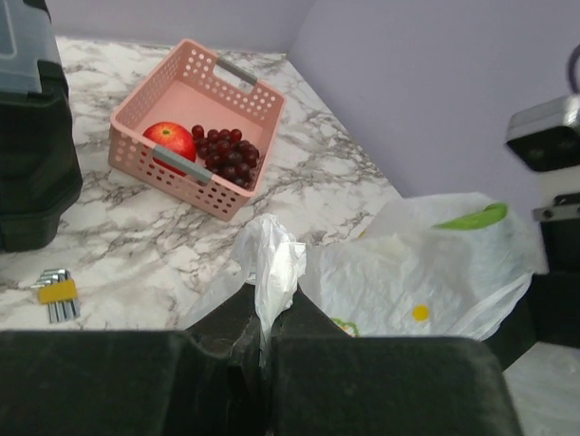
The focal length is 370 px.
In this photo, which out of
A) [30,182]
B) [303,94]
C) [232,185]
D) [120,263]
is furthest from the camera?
[303,94]

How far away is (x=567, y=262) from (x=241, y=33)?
834mm

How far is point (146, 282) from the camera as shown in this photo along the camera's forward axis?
1.476 ft

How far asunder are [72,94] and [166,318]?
0.381m

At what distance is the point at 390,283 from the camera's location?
0.258m

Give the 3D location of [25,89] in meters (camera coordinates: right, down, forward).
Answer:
(-0.195, -0.094, 0.272)

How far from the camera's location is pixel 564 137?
0.222 metres

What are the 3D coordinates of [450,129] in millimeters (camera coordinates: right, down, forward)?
(344, -189, 797)

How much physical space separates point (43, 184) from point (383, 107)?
0.754m

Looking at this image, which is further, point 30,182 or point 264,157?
point 264,157

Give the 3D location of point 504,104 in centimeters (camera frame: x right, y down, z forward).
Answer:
(41.6, -21.9, 71.8)

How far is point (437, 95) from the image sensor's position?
31.43 inches

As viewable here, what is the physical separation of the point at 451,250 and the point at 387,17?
74.7 centimetres

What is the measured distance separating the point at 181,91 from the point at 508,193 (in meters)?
0.673

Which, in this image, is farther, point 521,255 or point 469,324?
point 521,255

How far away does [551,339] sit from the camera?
25.5cm

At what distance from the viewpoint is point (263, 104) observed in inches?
28.32

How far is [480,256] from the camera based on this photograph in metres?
0.246

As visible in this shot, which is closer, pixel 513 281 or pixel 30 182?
pixel 513 281

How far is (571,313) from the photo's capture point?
0.239 metres

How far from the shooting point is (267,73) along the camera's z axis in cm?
90.4

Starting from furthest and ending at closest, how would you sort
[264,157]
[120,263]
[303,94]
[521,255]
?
1. [303,94]
2. [264,157]
3. [120,263]
4. [521,255]
